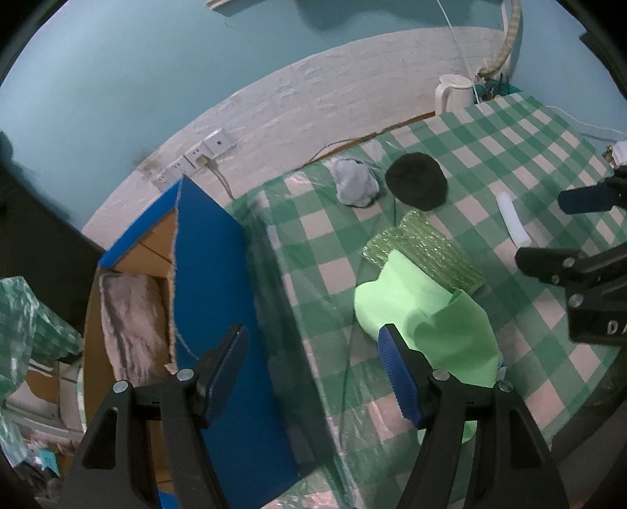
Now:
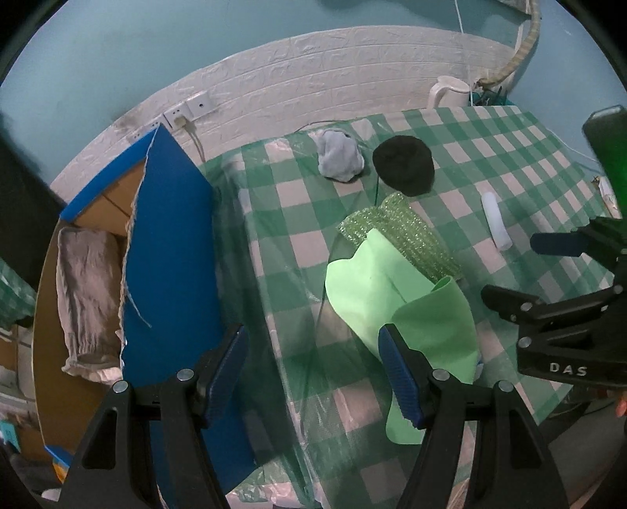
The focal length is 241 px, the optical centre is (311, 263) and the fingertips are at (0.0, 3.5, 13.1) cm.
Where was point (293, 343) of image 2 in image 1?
[329, 364]
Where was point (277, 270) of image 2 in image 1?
[309, 299]
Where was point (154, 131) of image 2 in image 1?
[179, 182]
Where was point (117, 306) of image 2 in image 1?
[166, 344]
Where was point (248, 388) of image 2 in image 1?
[289, 405]
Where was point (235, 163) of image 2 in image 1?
[259, 201]
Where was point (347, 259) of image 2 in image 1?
[372, 281]
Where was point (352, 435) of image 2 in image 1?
[387, 443]
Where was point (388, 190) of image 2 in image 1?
[405, 208]
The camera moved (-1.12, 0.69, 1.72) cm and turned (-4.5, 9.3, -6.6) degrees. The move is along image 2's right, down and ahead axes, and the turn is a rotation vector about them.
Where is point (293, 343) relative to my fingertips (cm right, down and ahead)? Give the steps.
Same point in image 1: (329, 364)
Lens distortion: small
With the camera's turn undone = (329, 364) rotated by (4.5, -9.3, 6.6) degrees = (280, 342)
Parallax in x = 280 - 293 = -13 px
Pixels from centre = 280 - 311 = -31 px
Depth = (focal length * move right - pixels from centre * move ahead) / parallax = (241 * (-1.12) - (-31) * 1.72) / (-13) = (-269.92 - (-53.32)) / (-13) = -216.6 / (-13) = 16.7 cm
Right of the camera ≈ -1.3 cm
Down from the camera ≈ 5.8 cm
Offset = (right, down, depth) - fingertips = (-1.3, 5.8, 16.7) - (0.0, 3.5, 13.1) = (-1.3, 2.3, 3.6) cm
Between the fingers? no
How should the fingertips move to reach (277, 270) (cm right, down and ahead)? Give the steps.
Same point in image 1: (309, 299)
Lens distortion: small
With the camera's turn undone = (309, 299) rotated by (4.5, -9.3, 6.6) degrees = (267, 278)
Parallax in x = 267 - 277 = -10 px
Pixels from centre = 267 - 311 = -44 px
Depth = (focal length * move right - pixels from centre * move ahead) / parallax = (241 * (-1.12) - (-44) * 1.72) / (-10) = (-269.92 - (-75.68)) / (-10) = -194.24 / (-10) = 19.4 cm
Right of the camera = (x - centre x) * depth / focal length = (277 - 311) * 19.4 / 241 = -2.7 cm
Down from the camera = (y - centre y) * depth / focal length = (270 - 263) * 19.4 / 241 = 0.6 cm
Offset = (right, down, depth) - fingertips = (-2.7, 0.6, 19.4) - (0.0, 3.5, 13.1) = (-2.7, -2.9, 6.3) cm
Between the fingers? no
